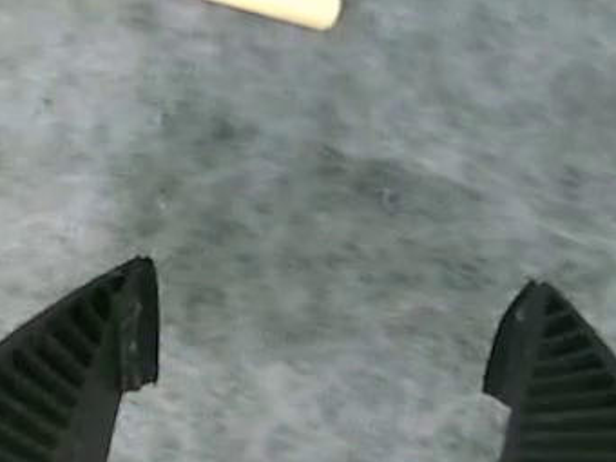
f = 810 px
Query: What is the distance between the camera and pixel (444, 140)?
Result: about 0.125 m
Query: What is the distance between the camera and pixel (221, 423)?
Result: about 0.133 m
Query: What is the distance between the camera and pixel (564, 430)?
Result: about 0.099 m
